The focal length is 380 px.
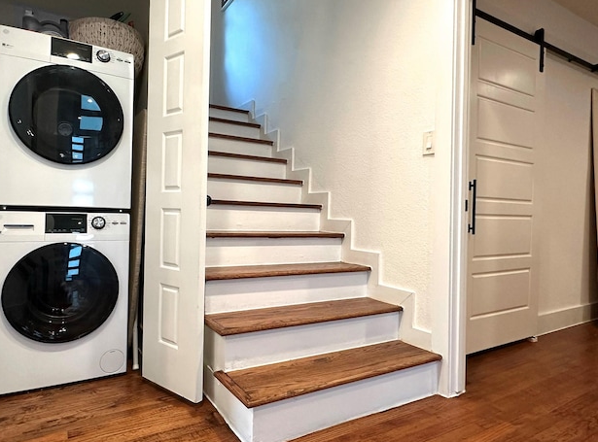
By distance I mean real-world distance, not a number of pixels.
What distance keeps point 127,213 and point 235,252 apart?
62 centimetres

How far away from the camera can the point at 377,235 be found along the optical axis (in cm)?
229

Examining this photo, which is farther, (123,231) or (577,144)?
(577,144)

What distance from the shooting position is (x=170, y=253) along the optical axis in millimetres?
1826

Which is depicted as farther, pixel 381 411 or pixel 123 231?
pixel 123 231

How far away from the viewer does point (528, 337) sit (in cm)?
271

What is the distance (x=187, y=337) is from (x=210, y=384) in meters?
0.24

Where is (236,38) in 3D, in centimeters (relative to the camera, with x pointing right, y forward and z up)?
(-71, 438, 210)

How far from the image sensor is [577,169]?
3181 millimetres

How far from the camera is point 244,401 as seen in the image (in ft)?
4.50

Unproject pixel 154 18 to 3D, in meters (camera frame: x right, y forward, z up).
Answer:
(-0.73, 1.94, 1.03)

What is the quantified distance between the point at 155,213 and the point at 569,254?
3.24 meters

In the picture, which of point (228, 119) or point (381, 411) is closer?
point (381, 411)

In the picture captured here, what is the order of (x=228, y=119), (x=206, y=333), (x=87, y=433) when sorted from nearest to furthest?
(x=87, y=433)
(x=206, y=333)
(x=228, y=119)

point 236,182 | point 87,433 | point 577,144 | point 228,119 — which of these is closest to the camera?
point 87,433

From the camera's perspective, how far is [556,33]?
2899 millimetres

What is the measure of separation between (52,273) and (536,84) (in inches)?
127

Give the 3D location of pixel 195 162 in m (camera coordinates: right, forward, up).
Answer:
(-0.47, 1.72, 0.26)

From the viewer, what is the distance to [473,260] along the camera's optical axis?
7.76 feet

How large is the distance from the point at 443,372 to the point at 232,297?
1093 mm

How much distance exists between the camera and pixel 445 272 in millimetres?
1838

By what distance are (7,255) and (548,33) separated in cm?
372

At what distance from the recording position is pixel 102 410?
166 centimetres
